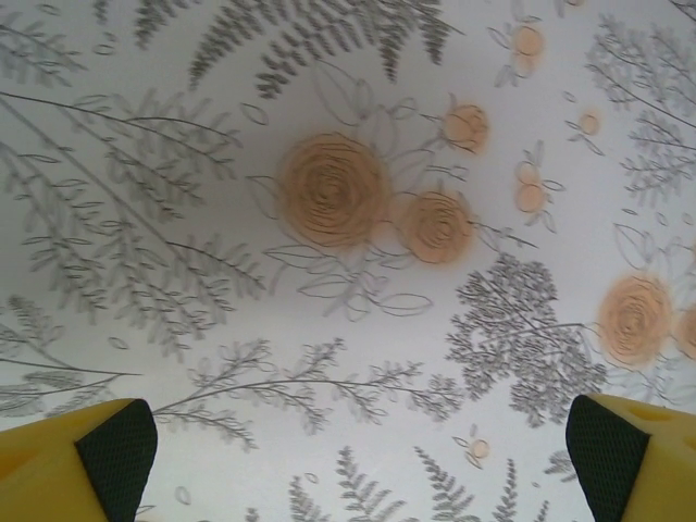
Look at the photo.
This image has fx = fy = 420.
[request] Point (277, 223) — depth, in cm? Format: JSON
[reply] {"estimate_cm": 14.2}
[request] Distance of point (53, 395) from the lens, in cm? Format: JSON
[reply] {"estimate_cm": 12.6}
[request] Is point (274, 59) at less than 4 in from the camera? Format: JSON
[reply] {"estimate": false}
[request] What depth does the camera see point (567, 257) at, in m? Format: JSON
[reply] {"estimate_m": 0.176}
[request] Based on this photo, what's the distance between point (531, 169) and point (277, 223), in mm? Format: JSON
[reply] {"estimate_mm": 103}
